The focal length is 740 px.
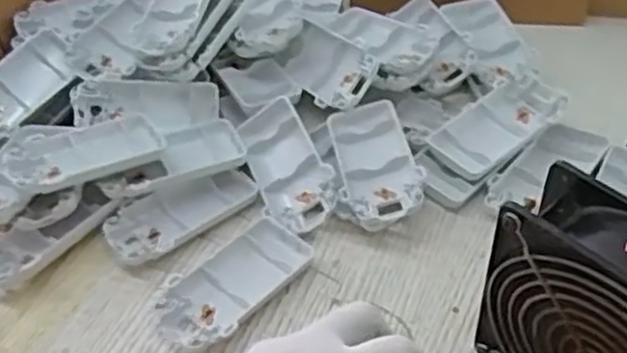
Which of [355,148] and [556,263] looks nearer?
[556,263]

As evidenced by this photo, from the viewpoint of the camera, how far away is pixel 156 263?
45.8 cm

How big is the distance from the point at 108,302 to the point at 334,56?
0.751ft

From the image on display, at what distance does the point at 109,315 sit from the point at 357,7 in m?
0.315

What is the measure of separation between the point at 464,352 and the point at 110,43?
330 millimetres

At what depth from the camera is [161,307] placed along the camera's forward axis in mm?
421

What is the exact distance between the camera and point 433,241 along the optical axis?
1.505 ft

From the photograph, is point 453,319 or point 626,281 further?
point 453,319

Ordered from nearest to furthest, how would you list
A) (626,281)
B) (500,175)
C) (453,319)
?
(626,281)
(453,319)
(500,175)

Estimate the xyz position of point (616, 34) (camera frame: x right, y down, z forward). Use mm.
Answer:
(231, -109, 575)

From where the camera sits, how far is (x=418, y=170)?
0.458 m

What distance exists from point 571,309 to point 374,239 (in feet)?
0.529

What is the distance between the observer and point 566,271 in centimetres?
30.9

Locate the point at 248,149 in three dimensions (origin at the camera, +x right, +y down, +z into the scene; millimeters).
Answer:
(-43, -18, 491)

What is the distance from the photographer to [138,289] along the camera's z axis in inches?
17.70

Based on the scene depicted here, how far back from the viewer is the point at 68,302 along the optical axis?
1.450ft

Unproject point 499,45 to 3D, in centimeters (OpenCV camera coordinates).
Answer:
(13.6, -9.6, 54.9)

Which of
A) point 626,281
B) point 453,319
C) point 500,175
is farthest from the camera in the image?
point 500,175

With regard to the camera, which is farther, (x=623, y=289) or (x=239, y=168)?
(x=239, y=168)

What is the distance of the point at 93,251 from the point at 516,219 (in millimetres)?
270

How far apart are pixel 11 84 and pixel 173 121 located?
5.01 inches

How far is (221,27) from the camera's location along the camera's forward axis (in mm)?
525

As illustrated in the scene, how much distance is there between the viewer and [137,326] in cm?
42.6
